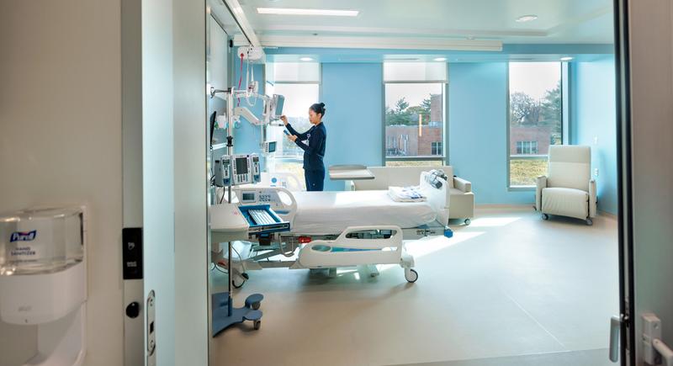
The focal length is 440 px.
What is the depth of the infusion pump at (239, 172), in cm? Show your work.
Endpoints: (213, 171), (260, 169)
Actual span ≈ 33.7 cm
Span in the image = √((260 - 213)² + (171 - 169)²) = 47 px
Distance = focal length × actual span / span in the image = 440 × 33.7 / 47 = 315.5 cm
